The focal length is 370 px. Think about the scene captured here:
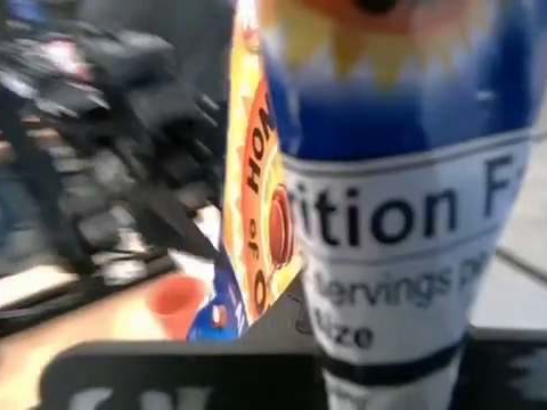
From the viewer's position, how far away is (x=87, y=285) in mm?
713

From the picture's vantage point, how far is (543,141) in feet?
9.487

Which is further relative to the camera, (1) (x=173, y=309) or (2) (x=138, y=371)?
(1) (x=173, y=309)

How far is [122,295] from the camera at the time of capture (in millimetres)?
718

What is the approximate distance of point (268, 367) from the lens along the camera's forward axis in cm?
3.4

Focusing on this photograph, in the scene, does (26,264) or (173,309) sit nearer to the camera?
(173,309)

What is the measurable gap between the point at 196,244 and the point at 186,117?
4.23 inches

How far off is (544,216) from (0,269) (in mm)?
3355

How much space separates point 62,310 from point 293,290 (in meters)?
0.752

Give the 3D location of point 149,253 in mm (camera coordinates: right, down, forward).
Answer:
(-257, 101, 790)

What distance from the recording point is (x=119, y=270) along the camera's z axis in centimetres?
74.1

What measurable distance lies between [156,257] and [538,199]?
2.425 m

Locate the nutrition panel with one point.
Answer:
(398, 284)

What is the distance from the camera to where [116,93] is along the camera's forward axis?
32.6 cm

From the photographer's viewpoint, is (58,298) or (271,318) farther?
(58,298)

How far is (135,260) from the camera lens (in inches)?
30.29

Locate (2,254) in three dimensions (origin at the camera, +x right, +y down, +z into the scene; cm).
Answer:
(-171.1, 31.4, 242.8)

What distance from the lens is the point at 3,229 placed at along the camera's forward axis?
232.7 cm
